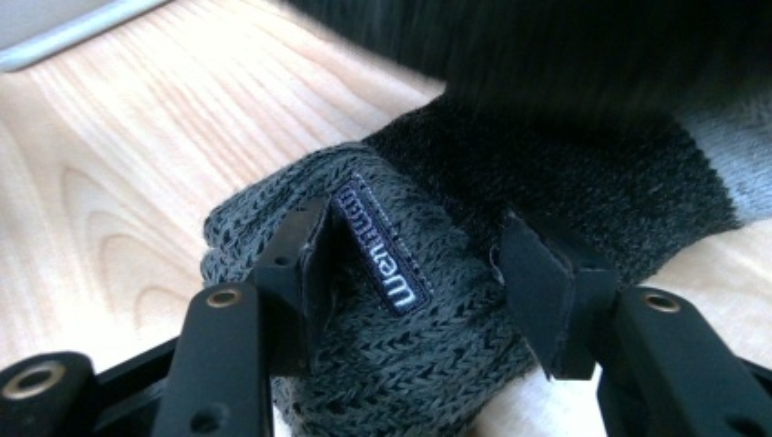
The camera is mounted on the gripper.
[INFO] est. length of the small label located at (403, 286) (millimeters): 37
